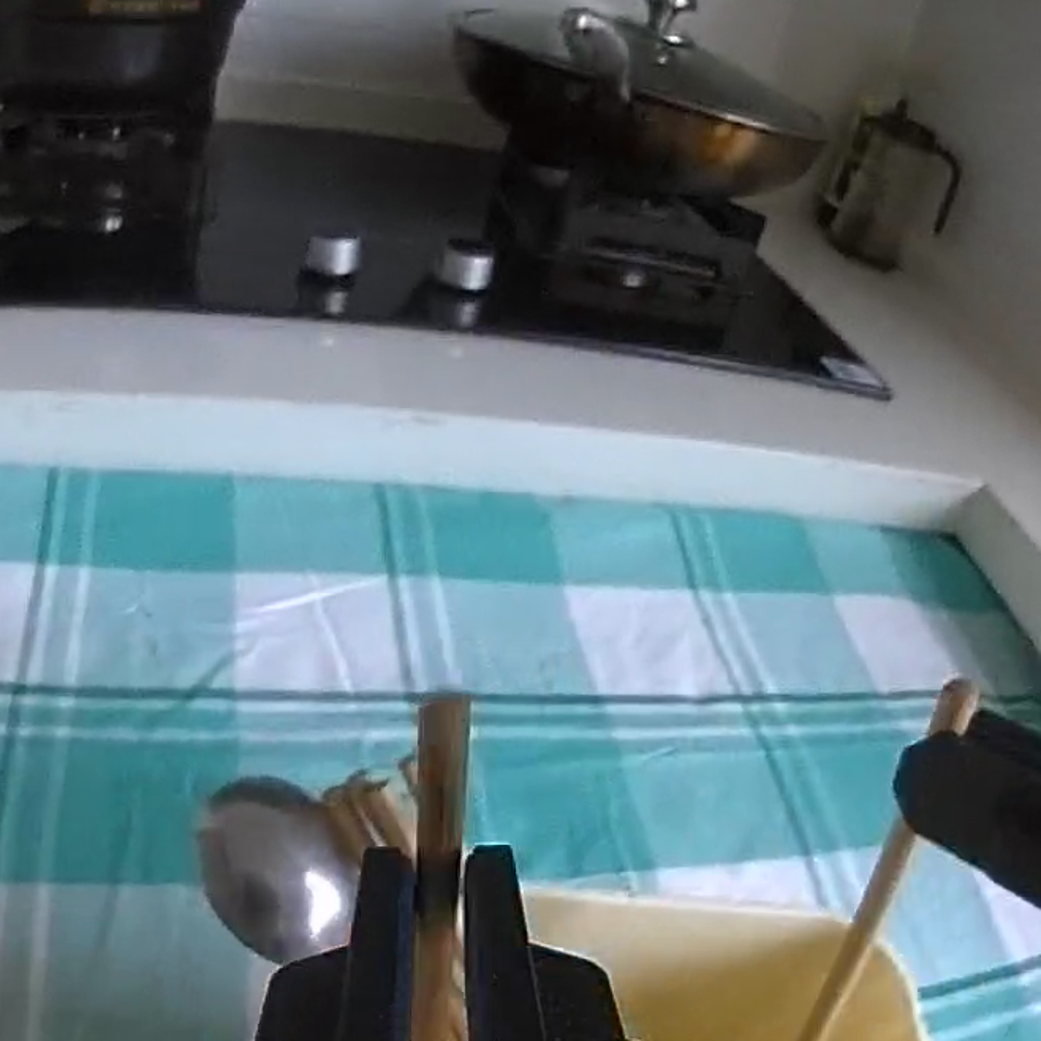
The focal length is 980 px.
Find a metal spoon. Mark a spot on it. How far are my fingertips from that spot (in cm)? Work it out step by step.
Where the fingertips would meet: pixel (426, 883), depth ≈ 13.1 cm
Metal spoon: pixel (274, 869), depth ≈ 20.4 cm
Forward = object depth − fingertip depth = 20.4 − 13.1 = 7.3 cm
Right of the fingertips ≈ -3.3 cm
Down from the fingertips ≈ 1.7 cm
Straight-line distance = √(forward² + right² + down²) = √(7.3² + (-3.3)² + 1.7²) = 8.2 cm
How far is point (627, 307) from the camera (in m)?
0.666
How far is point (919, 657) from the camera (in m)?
0.538
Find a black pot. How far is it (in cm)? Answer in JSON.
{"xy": [45, 48], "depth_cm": 53.8}
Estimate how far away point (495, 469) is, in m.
0.541
